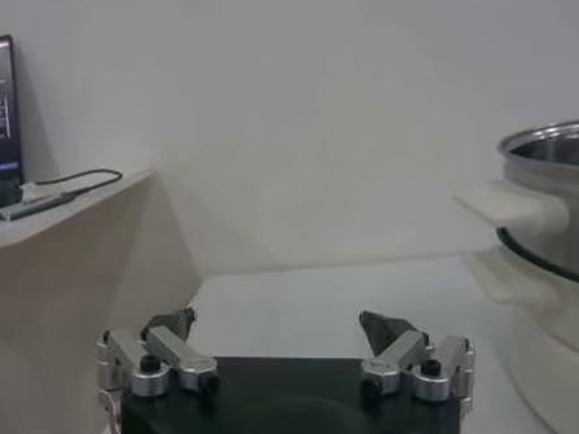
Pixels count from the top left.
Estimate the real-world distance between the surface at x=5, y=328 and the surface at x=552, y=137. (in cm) Approximately 98.3cm.
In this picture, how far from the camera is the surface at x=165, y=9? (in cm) Roughly 65.7cm from the viewpoint.
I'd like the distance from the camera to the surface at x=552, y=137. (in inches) Roughly 16.5in.
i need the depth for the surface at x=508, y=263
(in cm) The depth is 34.8cm.
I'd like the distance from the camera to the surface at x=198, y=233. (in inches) Its depth is about 29.1in.
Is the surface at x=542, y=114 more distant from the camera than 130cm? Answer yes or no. no
